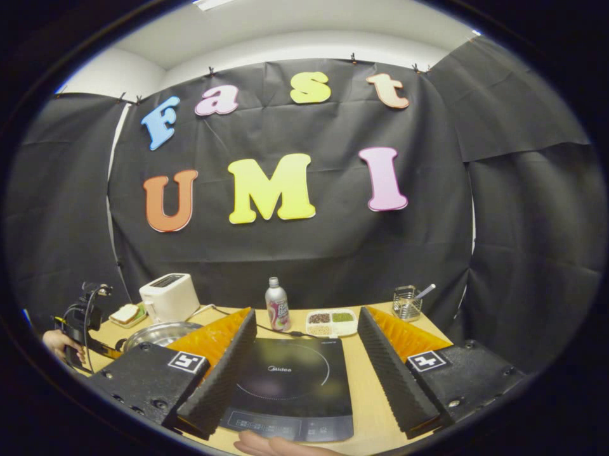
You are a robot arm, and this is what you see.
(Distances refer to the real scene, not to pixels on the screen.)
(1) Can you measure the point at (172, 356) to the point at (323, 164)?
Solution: 87.8 centimeters
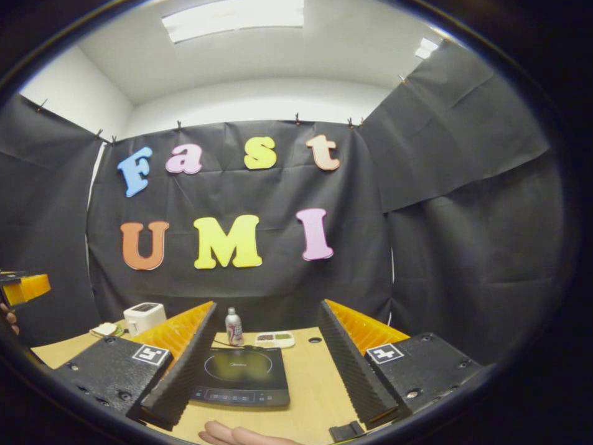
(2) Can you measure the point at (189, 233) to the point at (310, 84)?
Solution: 265.8 centimeters
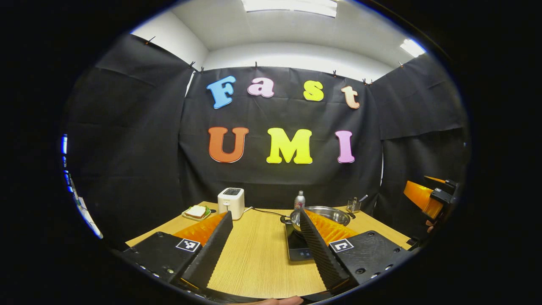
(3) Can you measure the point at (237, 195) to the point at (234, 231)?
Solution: 21.9 centimeters
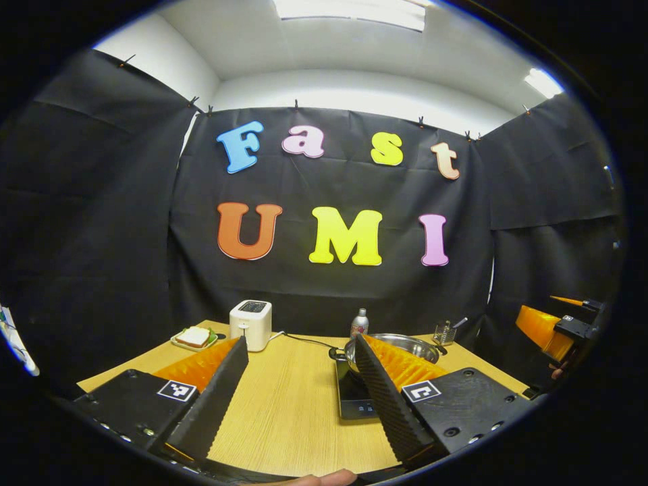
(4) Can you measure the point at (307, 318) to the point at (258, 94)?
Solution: 169.4 centimeters
